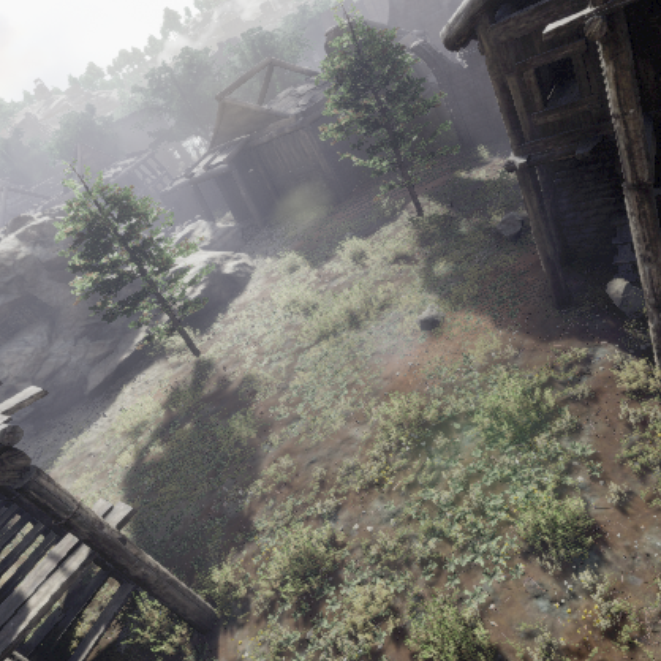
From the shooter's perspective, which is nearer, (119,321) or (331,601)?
(331,601)

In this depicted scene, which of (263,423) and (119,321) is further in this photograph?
(119,321)

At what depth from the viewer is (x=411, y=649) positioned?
28.1 feet

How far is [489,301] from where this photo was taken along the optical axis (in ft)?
49.1

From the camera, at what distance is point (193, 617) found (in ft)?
33.5

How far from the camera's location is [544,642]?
770 cm

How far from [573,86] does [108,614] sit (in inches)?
662

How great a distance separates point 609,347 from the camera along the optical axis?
38.0 feet

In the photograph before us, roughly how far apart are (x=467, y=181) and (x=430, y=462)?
15.9m

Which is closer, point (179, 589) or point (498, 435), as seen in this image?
point (179, 589)

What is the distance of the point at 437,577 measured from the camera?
929cm

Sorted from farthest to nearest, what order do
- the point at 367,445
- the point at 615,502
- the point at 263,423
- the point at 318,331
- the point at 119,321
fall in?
the point at 119,321 → the point at 318,331 → the point at 263,423 → the point at 367,445 → the point at 615,502

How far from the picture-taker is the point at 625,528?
27.7 ft

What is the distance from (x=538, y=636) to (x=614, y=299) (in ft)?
25.6

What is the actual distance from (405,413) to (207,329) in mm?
12223

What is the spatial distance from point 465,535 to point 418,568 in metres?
1.03

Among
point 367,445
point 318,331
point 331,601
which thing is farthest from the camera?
point 318,331

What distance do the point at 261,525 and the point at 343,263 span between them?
12.2 metres

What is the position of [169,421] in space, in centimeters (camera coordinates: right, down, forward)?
(-524, 285, 1728)

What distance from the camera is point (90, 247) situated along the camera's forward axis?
16.4m

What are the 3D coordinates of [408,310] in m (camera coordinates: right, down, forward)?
(2.53, -0.72, 16.21)

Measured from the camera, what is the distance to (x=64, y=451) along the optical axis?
60.8 ft

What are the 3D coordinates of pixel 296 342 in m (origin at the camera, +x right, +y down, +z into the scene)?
(-1.15, 0.30, 17.76)
